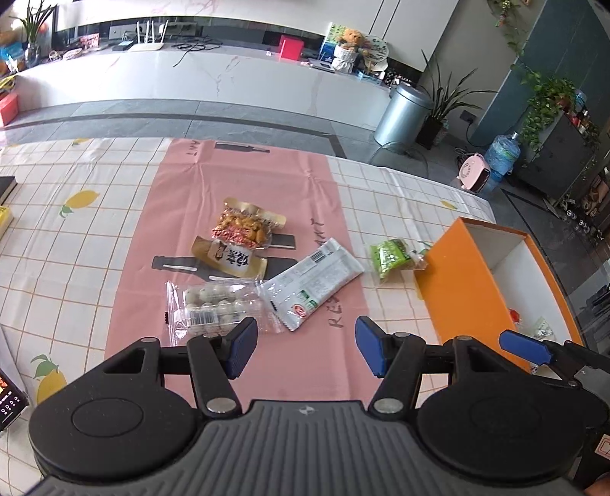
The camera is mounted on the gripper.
Could you check which is nearer to the camera, the pink mat at (244, 176) or the counter at (95, 229)? Answer: the counter
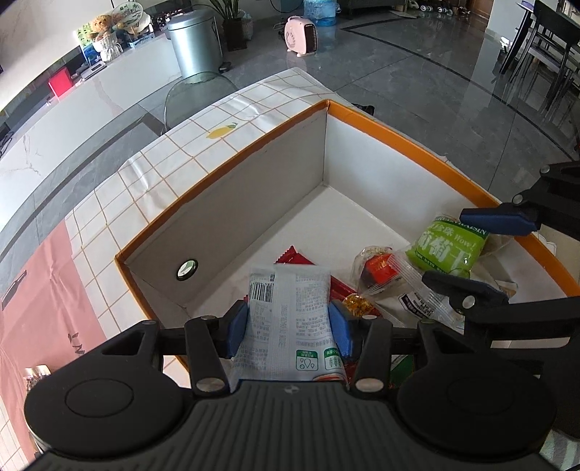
Could you check which is nearer to the camera, the red snack bag at (293, 255) or the checked tablecloth at (156, 174)? Answer: the red snack bag
